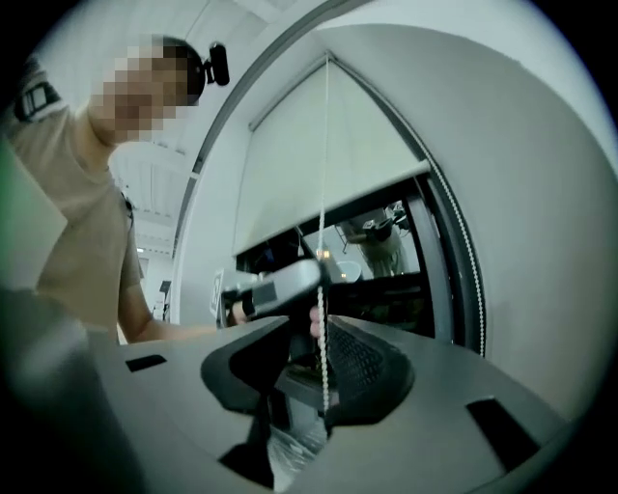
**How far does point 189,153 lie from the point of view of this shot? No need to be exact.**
1164mm.

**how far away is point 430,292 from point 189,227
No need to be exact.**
804mm.

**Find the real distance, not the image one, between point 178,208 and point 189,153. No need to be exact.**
1344mm.

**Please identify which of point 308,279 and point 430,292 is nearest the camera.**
Point 308,279.

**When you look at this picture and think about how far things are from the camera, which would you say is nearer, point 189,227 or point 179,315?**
Point 179,315.

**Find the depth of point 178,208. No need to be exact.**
2019mm.

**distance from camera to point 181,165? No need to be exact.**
1284mm.

